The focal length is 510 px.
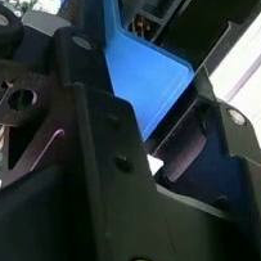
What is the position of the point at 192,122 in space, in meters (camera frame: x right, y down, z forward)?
(0.016, -0.002, 0.132)

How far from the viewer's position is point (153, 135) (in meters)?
0.138

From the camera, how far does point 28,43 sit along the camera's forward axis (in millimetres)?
112

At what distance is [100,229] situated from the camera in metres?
0.071

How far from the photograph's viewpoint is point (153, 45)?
0.421 ft

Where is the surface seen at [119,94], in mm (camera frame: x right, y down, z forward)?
(-3, -9, 132)

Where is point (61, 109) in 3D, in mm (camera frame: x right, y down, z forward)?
(-13, -4, 98)

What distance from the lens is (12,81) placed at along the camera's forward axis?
106 millimetres

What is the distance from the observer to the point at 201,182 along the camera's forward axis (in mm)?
118

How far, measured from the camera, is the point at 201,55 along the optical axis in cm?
13.4

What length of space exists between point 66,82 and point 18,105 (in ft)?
0.049

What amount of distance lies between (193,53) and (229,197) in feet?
0.151

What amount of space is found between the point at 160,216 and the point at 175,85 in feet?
0.187

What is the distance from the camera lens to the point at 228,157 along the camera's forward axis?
0.110 meters

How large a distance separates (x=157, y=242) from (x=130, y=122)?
2.7 cm

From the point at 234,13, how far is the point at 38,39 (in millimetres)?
51

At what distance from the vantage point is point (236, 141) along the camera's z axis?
0.118 m
